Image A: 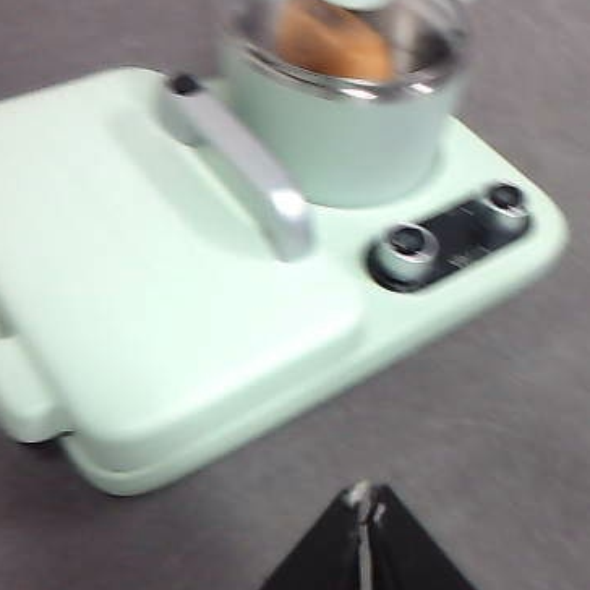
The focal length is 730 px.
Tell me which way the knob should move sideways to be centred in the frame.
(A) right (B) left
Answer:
(B)
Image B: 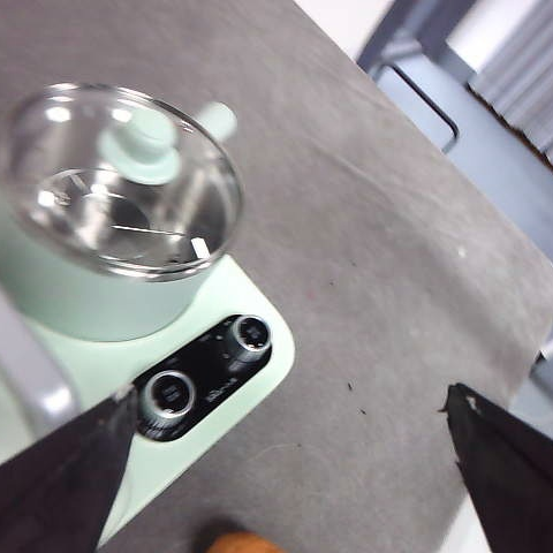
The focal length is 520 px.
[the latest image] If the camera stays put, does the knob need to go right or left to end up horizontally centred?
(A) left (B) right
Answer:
(B)
